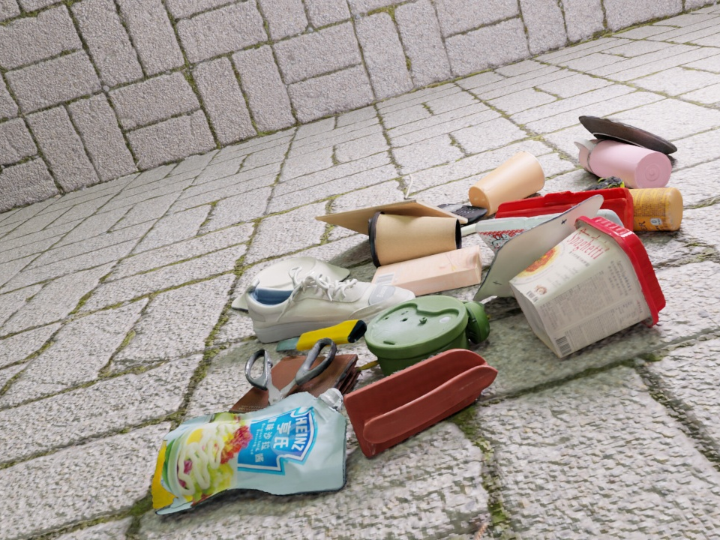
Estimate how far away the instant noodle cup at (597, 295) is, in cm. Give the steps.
Edge pixels: (520, 307), (648, 257)
Real span: about 14.6 cm
Apparent span = sqrt((648 - 520)^2 + (307 - 257)^2) = 137 px
Focal length: about 690 px
Depth = focal length * real span / apparent span = 690 * 14.6 / 137 = 73.5 cm
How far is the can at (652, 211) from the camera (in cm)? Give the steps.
Edge pixels: (633, 207), (683, 207)
Real span: about 6.9 cm
Apparent span = 683 - 633 = 50 px
Depth = focal length * real span / apparent span = 690 * 6.9 / 50 = 95.2 cm
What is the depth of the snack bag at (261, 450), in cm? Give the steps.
Edge pixels: (156, 464), (347, 437)
Real span: about 18.4 cm
Apparent span = sqrt((347 - 156)^2 + (464 - 437)^2) = 193 px
Depth = focal length * real span / apparent span = 690 * 18.4 / 193 = 65.8 cm
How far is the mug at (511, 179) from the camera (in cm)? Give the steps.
Edge pixels: (471, 205), (537, 160)
Real span: about 13.9 cm
Apparent span = sqrt((537 - 471)^2 + (205 - 160)^2) = 80 px
Depth = focal length * real span / apparent span = 690 * 13.9 / 80 = 119.9 cm
